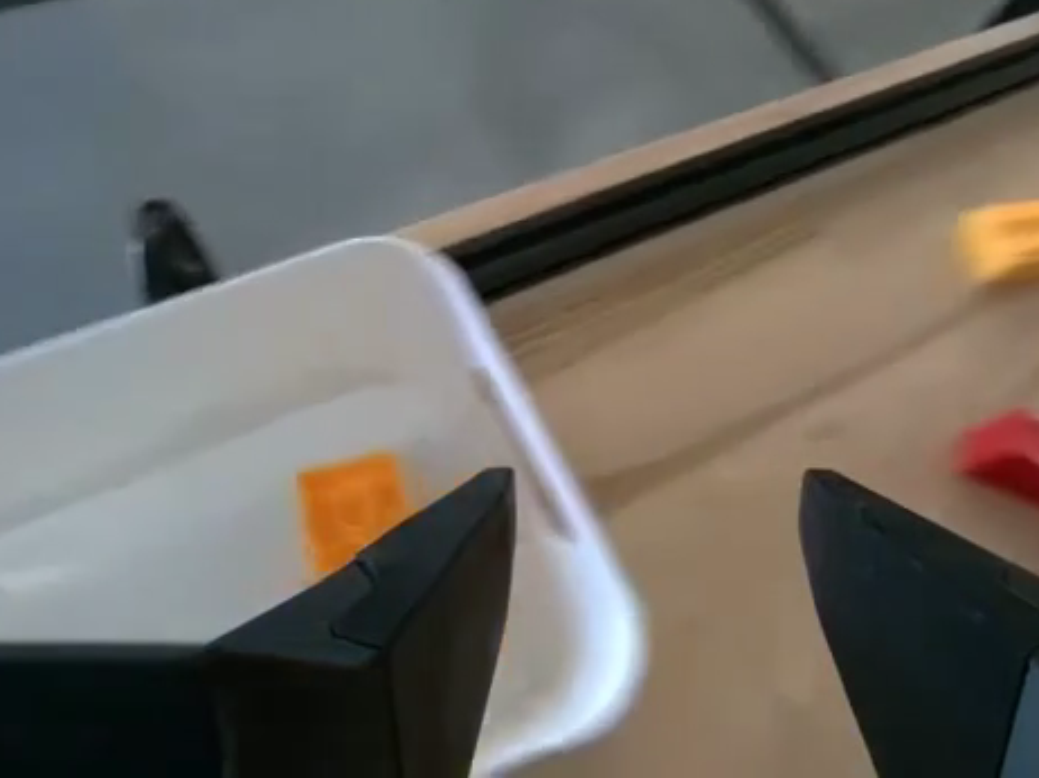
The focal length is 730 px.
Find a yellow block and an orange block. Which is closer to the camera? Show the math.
Yellow block: pixel (1026, 239), depth ≈ 32.8 cm
Orange block: pixel (351, 489), depth ≈ 22.7 cm
Depths: 22.7 < 32.8
Closer to the camera: orange block
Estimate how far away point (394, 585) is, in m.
0.07
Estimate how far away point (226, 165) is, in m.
1.21
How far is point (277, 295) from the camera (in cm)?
19.7
